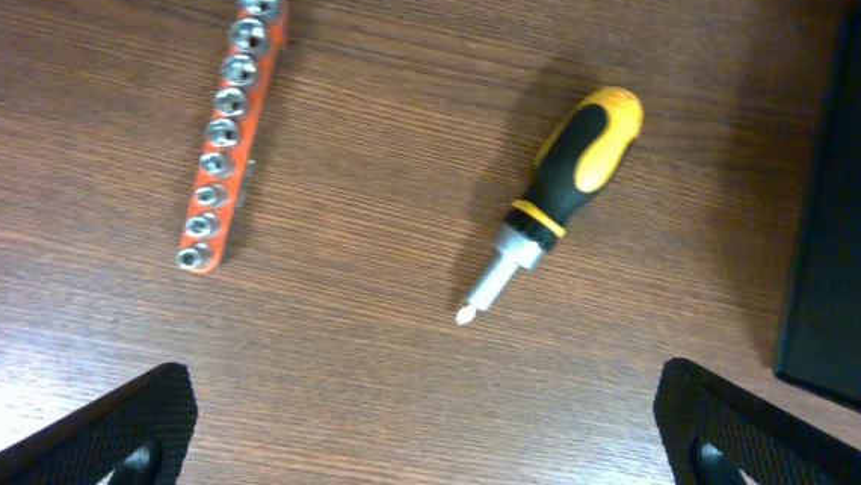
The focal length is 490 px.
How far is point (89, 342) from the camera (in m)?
0.205
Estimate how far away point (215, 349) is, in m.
0.209
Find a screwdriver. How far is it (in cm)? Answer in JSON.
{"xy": [580, 154], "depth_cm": 19.5}
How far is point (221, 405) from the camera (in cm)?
20.9
